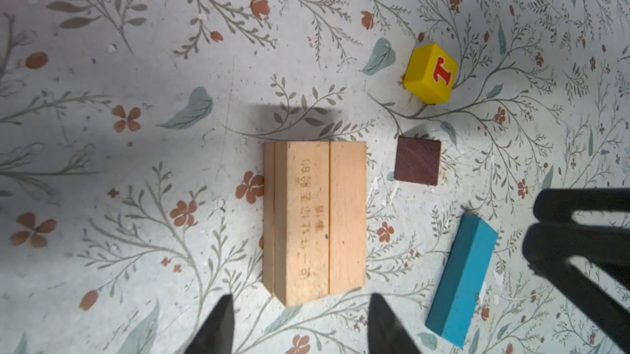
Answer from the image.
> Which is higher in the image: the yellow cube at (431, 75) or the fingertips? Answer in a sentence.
In the image, the yellow cube at (431, 75) appears higher than the fingertips.
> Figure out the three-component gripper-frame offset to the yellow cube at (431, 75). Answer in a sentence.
The yellow cube at (431, 75) is 3.6 inches to the right, 1.2 inches up and 5.6 inches forward.
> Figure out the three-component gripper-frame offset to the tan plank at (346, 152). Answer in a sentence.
The tan plank at (346, 152) is 1.0 inches to the right, 0.3 inches up and 3.2 inches forward.
